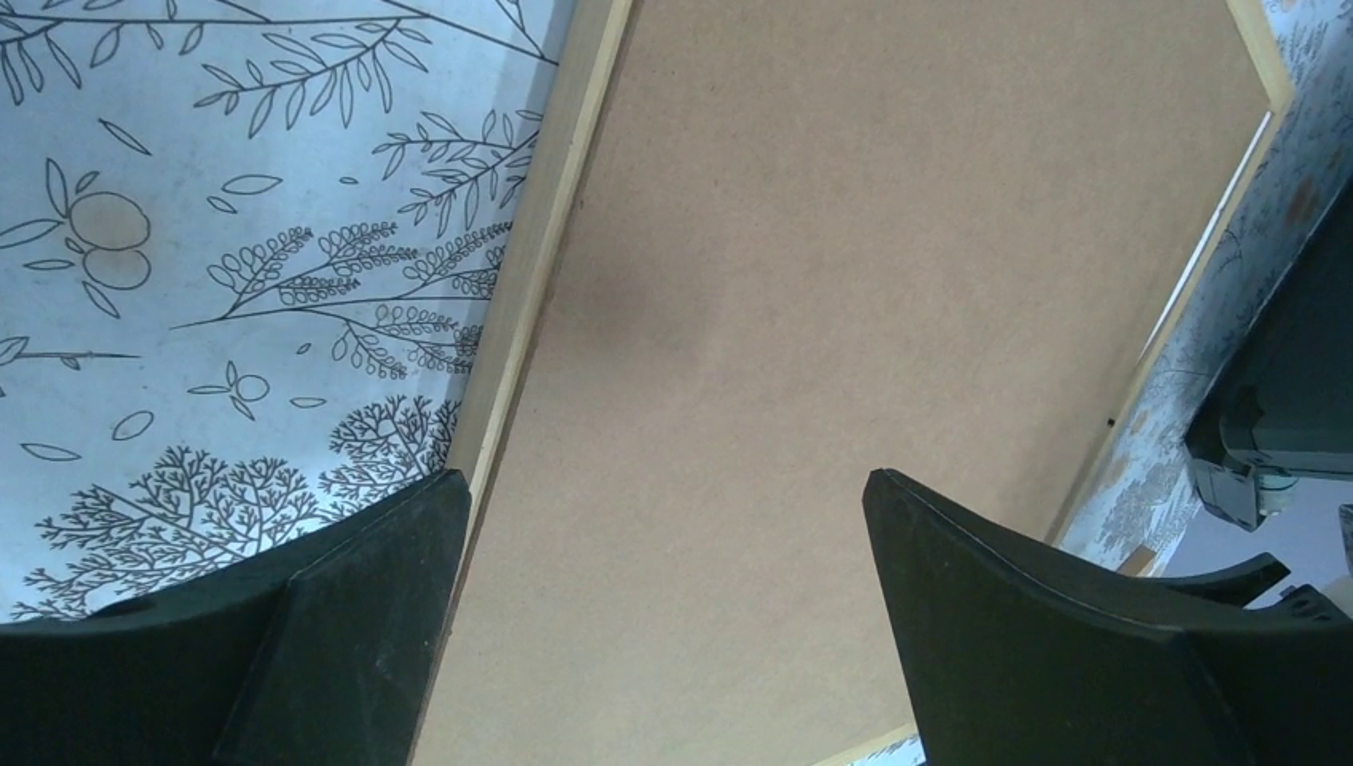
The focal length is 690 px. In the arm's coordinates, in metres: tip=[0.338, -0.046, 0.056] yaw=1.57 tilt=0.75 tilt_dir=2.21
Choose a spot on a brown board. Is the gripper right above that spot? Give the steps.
Brown board: pixel (903, 184)
Spot straight below the gripper: (580, 408)
Error right in the image ≈ 0.116 m
Error up in the image ≈ 0.046 m
Image right, in the arm's axes = (cos(yaw), sin(yaw)) = (cos(1.57), sin(1.57)) = (0.001, 1.000)
Image up, in the arm's axes = (-sin(yaw), cos(yaw)) = (-1.000, 0.001)
Move = error right × image right + error up × image up = 0.116 × (0.001, 1.000) + 0.046 × (-1.000, 0.001) = (-0.046, 0.116) m
Goal = tip + move = (0.338, -0.046) + (-0.046, 0.116) = (0.292, 0.070) m
Distance to move = √((-0.046)² + 0.116²) = 0.125 m
Lined up (within 0.02 m)? 0.125 ≥ 0.02, so no
